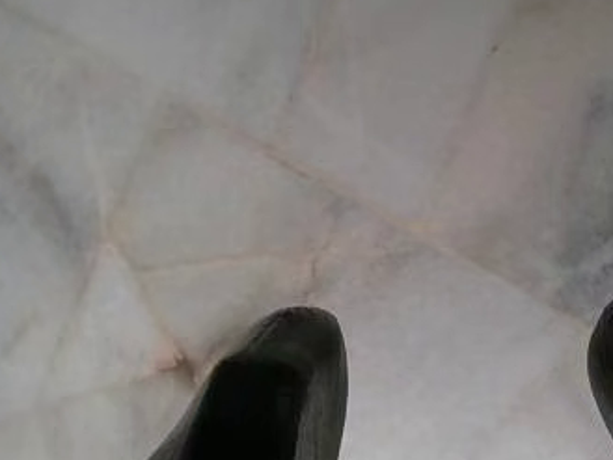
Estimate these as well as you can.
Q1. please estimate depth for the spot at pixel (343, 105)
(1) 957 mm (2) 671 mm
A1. 2

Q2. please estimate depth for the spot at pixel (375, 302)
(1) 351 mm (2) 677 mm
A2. 2

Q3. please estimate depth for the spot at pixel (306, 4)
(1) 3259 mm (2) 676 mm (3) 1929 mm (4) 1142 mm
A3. 2

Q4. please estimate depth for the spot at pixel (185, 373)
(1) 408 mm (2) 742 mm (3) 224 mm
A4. 2

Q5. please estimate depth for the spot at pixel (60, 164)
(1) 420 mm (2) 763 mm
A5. 2

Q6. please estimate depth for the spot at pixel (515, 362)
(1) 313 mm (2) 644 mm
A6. 2

